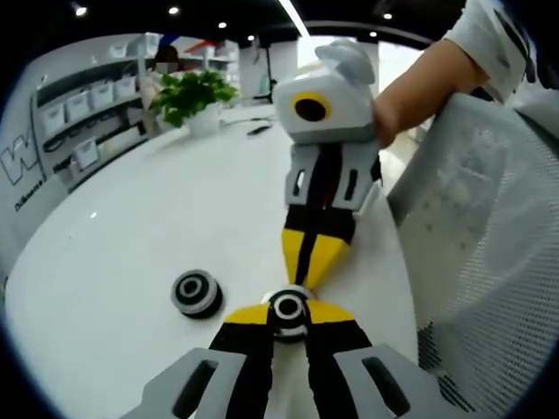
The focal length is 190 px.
Query: For point (154, 157) and point (259, 247), how much farther from the camera is the first (m)? Tell me briefly.
Result: 0.376 m farther.
Query: Taking point (426, 114) as the closer one, how much farther is point (174, 155) (m)? Tell me briefly.
Result: Depth difference is 0.348 m.
Query: Please determine how far apart point (174, 155) and point (250, 297) are. [m] Tell me briefly.
Result: roughly 0.545 m
Query: Let me know the depth of point (287, 359). [m] Tell me briefly.
Result: About 0.103 m from the camera.
Query: distance camera point (250, 297)
[m] Tell me briefly.
Result: The camera is 0.147 m from point (250, 297).
